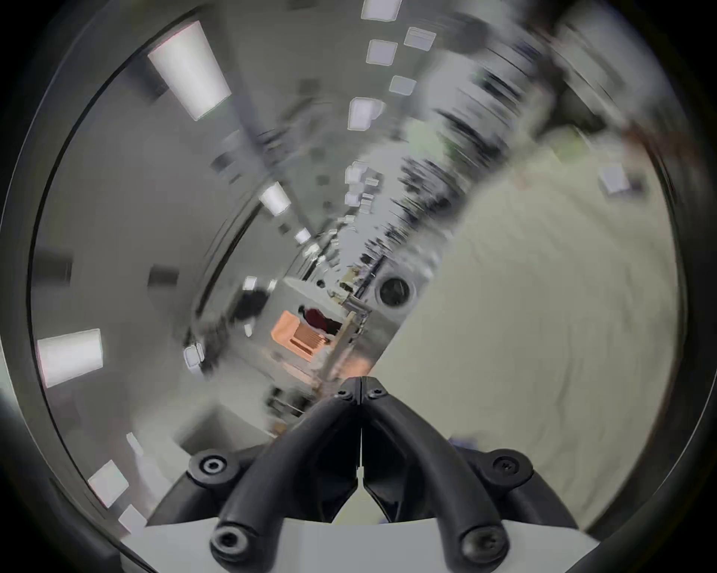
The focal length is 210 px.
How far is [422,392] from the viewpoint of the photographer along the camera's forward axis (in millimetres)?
611

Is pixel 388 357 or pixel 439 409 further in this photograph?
pixel 388 357

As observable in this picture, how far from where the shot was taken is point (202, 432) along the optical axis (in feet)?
10.49

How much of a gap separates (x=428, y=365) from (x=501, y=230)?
555mm

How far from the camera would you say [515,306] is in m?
0.43

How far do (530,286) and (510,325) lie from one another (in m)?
0.11

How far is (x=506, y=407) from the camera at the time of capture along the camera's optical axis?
0.976ft

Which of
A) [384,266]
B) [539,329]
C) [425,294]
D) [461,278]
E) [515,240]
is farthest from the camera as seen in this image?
[384,266]

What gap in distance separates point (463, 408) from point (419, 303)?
0.72 metres

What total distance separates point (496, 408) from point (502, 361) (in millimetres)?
109

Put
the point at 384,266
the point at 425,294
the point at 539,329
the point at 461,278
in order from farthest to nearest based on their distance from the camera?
the point at 384,266 → the point at 425,294 → the point at 461,278 → the point at 539,329

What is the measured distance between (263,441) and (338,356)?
4.49 meters

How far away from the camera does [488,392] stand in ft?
1.21

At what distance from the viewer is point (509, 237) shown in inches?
22.78

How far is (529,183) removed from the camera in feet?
1.83

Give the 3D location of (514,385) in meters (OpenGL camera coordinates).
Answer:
(0.305, -0.194, -0.312)

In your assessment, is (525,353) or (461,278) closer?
(525,353)

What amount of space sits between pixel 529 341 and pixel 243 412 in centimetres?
636.8

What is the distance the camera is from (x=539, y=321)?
13.05 inches

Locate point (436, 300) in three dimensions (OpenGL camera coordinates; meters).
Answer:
(0.347, -0.061, -0.912)

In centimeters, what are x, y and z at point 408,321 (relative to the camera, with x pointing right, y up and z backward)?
(26.6, -18.8, -110.8)

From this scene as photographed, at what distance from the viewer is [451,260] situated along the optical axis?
3.187 feet
